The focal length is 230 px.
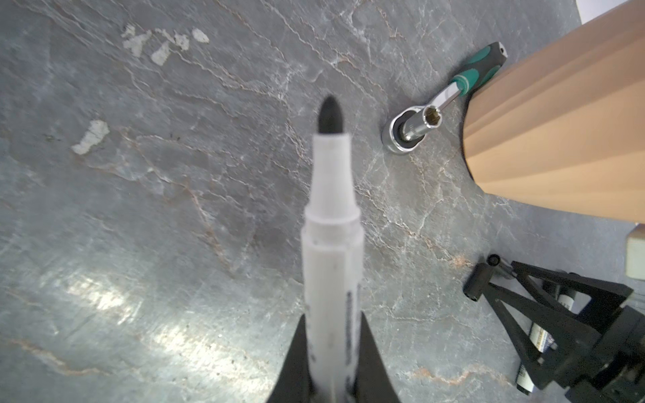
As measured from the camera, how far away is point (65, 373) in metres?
0.103

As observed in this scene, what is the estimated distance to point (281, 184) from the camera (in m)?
0.141

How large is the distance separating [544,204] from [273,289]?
0.213m

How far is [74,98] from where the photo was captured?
0.100 m

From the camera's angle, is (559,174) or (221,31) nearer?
(221,31)

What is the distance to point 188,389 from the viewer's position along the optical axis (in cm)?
12.5

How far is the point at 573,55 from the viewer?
0.441 feet

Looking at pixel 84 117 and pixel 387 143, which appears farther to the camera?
pixel 387 143

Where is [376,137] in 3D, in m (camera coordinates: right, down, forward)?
(0.037, -0.042, 0.170)

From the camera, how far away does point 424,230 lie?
0.196 metres

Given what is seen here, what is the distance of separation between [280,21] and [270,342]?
0.606 feet

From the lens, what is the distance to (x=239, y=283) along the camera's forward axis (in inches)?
5.25

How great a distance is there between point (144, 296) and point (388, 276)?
157 mm

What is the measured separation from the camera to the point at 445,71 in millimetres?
198

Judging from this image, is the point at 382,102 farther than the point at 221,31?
Yes

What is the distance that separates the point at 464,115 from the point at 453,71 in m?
0.038

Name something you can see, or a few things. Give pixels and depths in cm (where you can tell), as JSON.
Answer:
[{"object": "white pen", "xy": [331, 209]}, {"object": "table", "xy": [139, 209], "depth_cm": 11.2}]

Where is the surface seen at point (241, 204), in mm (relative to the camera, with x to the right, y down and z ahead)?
(-50, 3, 132)
